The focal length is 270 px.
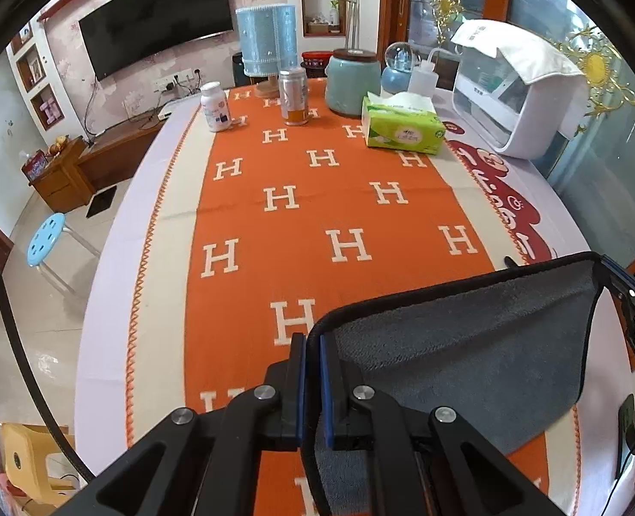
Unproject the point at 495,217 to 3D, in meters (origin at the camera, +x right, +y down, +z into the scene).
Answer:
(0.275, -0.066, 0.338)

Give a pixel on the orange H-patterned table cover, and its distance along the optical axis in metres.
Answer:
[309,224], 0.323 metres

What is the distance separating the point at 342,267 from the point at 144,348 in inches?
9.47

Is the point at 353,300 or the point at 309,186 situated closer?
the point at 353,300

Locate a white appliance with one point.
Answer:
(520, 91)

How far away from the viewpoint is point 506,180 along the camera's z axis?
0.399 m

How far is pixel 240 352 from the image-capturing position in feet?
0.773

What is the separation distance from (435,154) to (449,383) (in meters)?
0.389

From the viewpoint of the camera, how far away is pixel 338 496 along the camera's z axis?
0.391ft

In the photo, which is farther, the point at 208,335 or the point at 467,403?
the point at 208,335

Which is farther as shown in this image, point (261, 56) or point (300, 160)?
point (261, 56)

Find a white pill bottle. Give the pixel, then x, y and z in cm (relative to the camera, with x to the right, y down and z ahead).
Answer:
(215, 106), at (-19.3, -29.6, 42.2)

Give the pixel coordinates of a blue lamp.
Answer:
(268, 44)

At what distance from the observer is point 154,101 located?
1.497 meters

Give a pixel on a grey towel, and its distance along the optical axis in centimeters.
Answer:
(459, 353), 19.6 centimeters

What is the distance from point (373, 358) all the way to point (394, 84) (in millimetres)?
648

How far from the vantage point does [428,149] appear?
0.408m

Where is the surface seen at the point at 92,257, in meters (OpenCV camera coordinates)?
(-1.413, -0.031, 1.217)

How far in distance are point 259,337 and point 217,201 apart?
207 millimetres

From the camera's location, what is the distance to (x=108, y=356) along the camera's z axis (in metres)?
0.222

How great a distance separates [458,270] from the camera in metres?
0.286

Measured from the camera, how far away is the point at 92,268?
3.850 feet

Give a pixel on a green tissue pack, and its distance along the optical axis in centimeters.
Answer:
(404, 127), 37.9 centimeters
